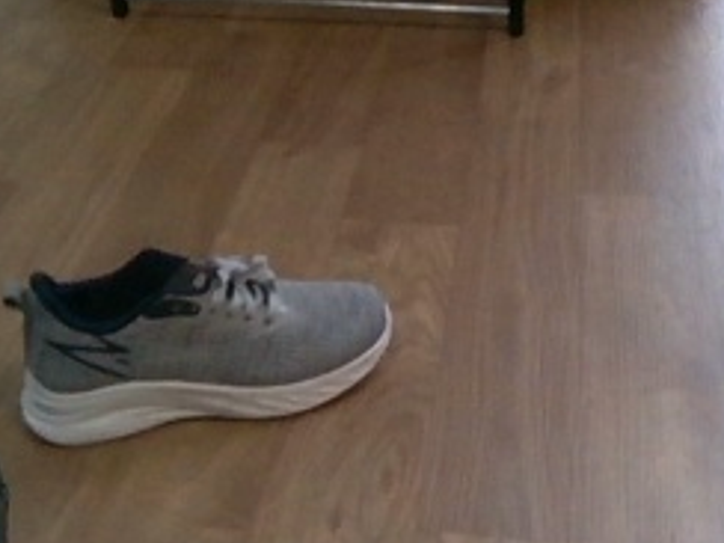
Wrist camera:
In this image, the depth of the sneaker at (x=158, y=339) is roughly 31.7 inches.
Measured end to end, the sneaker at (x=158, y=339) is approximately 10.4 inches.
The physical width of the sneaker at (x=158, y=339) comes out to 4.3 inches.
